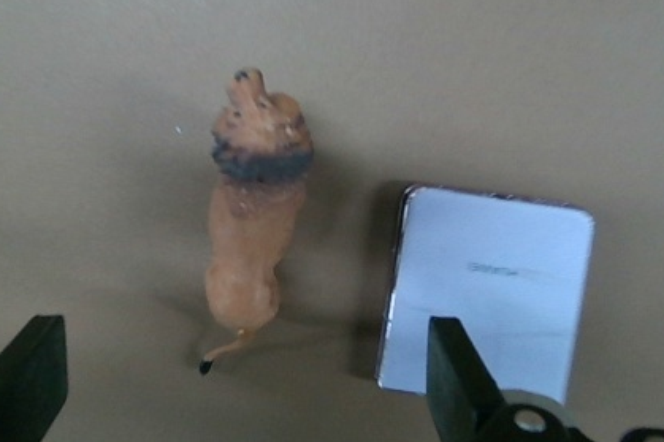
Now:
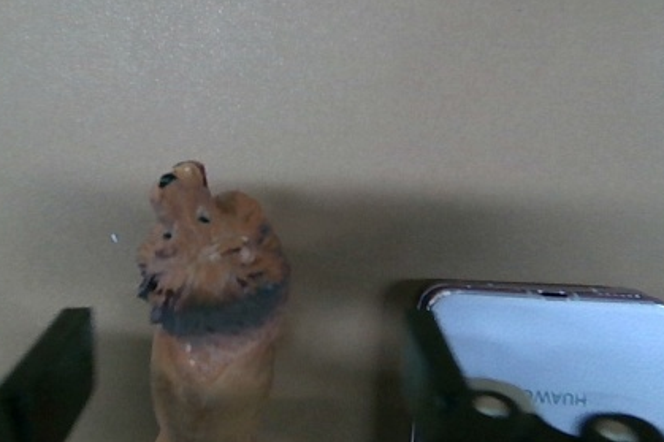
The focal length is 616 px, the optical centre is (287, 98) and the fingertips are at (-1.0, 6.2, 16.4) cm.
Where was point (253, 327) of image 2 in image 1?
[288, 182]
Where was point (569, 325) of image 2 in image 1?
[511, 219]
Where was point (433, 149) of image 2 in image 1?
[424, 84]
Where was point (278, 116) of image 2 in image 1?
[309, 49]
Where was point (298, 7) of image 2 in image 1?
out of view
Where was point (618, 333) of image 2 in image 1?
[546, 228]
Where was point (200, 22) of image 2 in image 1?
out of view
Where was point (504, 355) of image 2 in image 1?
[461, 236]
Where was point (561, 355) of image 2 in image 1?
[502, 240]
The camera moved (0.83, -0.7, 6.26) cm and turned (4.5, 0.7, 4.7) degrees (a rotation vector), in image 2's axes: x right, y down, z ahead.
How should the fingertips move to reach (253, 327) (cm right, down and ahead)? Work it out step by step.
In image 1: (288, 182)
Lens distortion: small
Without the rotation = (288, 182) rotated by (-4.5, -0.7, -4.7) degrees = (289, 232)
Shift in y = 232 − 327 = -95 px
Pixels from centre = 232 − 98 = 134 px
Depth = (focal length × move down − pixels from centre × move ahead) ÷ shift = (616 × (-0.7) − 134 × 6.26) ÷ (-95) = (-431.2 − 838.84) ÷ (-95) = -1270.04 ÷ (-95) = 13.4 cm
Right of the camera = (x − centre x) × depth ÷ focal length = (253 − 287) × 13.4 ÷ 616 = -0.7 cm
Down from the camera = (y − centre y) × depth ÷ focal length = (327 − 98) × 13.4 ÷ 616 = 5.0 cm
Offset = (right, down, depth) − fingertips = (-0.7, 5.0, 13.4) − (-1.0, 6.2, 16.4) = (0.3, -1.2, -3.0) cm
Would the fingertips close on that exact spot? maybe
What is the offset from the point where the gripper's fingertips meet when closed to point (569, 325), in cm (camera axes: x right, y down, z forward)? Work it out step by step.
In image 1: (511, 219)
Lens distortion: small
Without the rotation = (511, 219) rotated by (-4.5, -0.7, -4.7) degrees = (518, 251)
Shift in y = 251 − 325 = -74 px
Pixels from centre = 251 − 98 = 153 px
Depth = (focal length × move down − pixels from centre × move ahead) ÷ shift = (616 × (-0.7) − 153 × 6.26) ÷ (-74) = (-431.2 − 957.78) ÷ (-74) = -1388.98 ÷ (-74) = 18.8 cm
Right of the camera = (x − centre x) × depth ÷ focal length = (569 − 287) × 18.8 ÷ 616 = 8.6 cm
Down from the camera = (y − centre y) × depth ÷ focal length = (325 − 98) × 18.8 ÷ 616 = 6.9 cm
Offset = (right, down, depth) − fingertips = (8.6, 6.9, 18.8) − (-1.0, 6.2, 16.4) = (9.6, 0.7, 2.4) cm
Would the fingertips close on that exact spot? no
